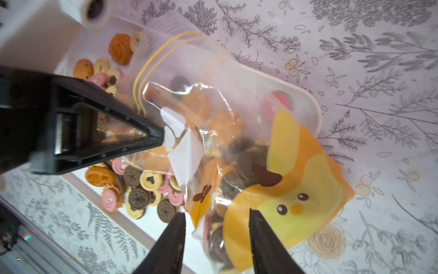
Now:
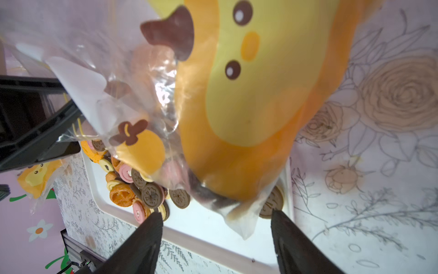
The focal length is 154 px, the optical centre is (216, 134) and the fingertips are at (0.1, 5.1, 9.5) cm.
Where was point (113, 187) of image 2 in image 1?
[95, 167]
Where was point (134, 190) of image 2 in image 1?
[120, 181]
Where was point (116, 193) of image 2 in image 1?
[96, 174]
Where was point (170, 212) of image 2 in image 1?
[144, 214]
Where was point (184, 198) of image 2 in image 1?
[170, 216]
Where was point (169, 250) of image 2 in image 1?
[122, 239]
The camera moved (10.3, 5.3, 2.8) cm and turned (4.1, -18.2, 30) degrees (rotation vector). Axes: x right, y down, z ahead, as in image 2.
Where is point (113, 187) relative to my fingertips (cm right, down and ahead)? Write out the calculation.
Same point in image 1: (95, 167)
Lens distortion: small
With the camera's turn undone = (95, 167) rotated by (-4.1, 18.2, -30) degrees = (186, 211)
Parallax in x = 186 - 113 = 73 px
Pixels from centre = 186 - 216 = -30 px
Depth = (focal length * move right - pixels from centre * move ahead) / parallax = (154 * 10.3 - (-30) * 2.8) / 73 = (1586.2 - (-84)) / 73 = 1670.2 / 73 = 22.9 cm
Right of the camera: about -15.3 cm
Down from the camera: about 7.4 cm
Offset = (right, down, depth) - fingertips = (-15.3, 7.4, 22.9) - (0.1, 5.1, 9.5) = (-15.4, 2.3, 13.4) cm
If I closed now, would that point be between the fingertips? no
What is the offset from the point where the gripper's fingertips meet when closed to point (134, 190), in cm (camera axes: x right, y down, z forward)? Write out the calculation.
Same point in image 1: (120, 181)
Lens distortion: small
With the camera's turn undone = (120, 181) rotated by (-4.1, 18.2, -30) degrees = (209, 214)
Parallax in x = 209 - 134 = 75 px
Pixels from centre = 209 - 216 = -7 px
Depth = (focal length * move right - pixels from centre * move ahead) / parallax = (154 * 10.3 - (-7) * 2.8) / 75 = (1586.2 - (-19.6)) / 75 = 1605.8 / 75 = 21.4 cm
Right of the camera: about -11.3 cm
Down from the camera: about 7.3 cm
Offset = (right, down, depth) - fingertips = (-11.3, 7.3, 21.4) - (0.1, 5.1, 9.5) = (-11.4, 2.2, 11.9) cm
If I closed now, would that point be between the fingertips? no
